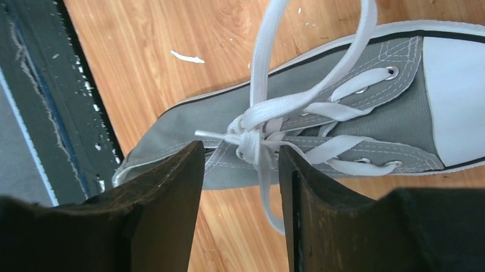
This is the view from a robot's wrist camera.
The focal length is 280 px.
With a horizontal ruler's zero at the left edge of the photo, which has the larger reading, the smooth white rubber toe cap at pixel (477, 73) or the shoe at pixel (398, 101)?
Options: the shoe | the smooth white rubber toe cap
the smooth white rubber toe cap
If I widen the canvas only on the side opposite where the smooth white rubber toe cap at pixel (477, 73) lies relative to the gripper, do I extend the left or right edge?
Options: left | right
left
